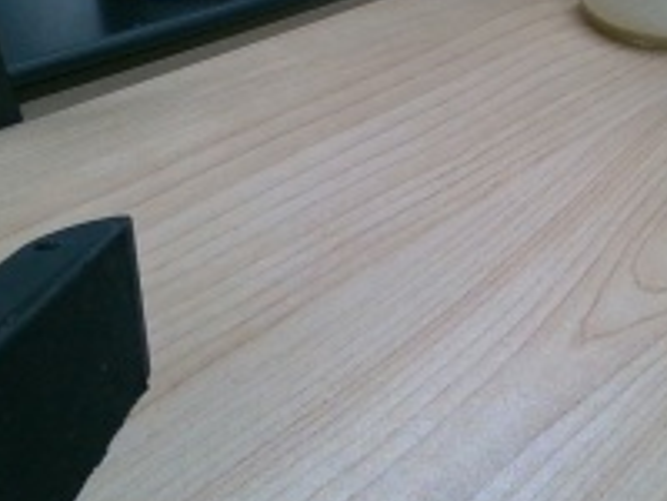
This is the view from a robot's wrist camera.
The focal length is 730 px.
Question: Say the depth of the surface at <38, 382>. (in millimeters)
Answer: About 72 mm

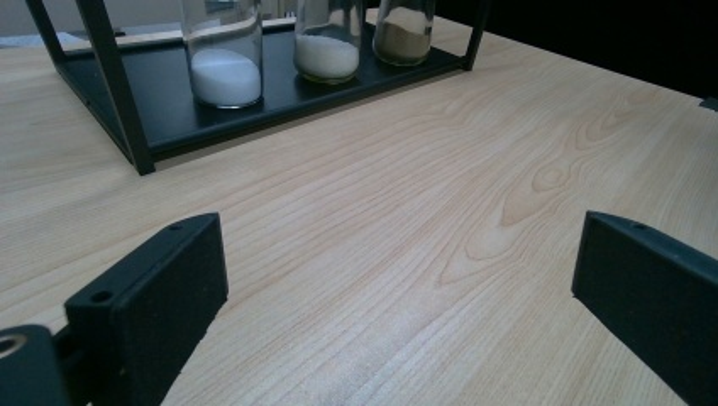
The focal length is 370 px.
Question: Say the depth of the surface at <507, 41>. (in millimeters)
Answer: About 644 mm

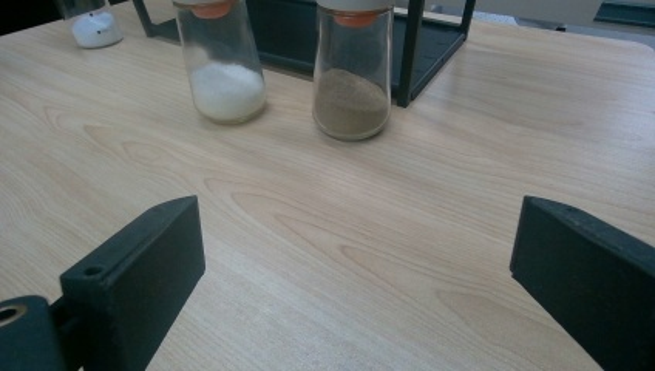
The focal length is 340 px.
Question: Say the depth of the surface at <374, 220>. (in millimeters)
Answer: About 214 mm

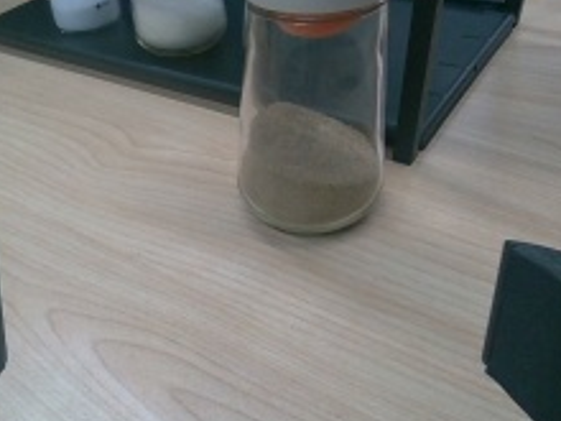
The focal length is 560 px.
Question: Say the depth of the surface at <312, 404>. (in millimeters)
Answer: About 186 mm

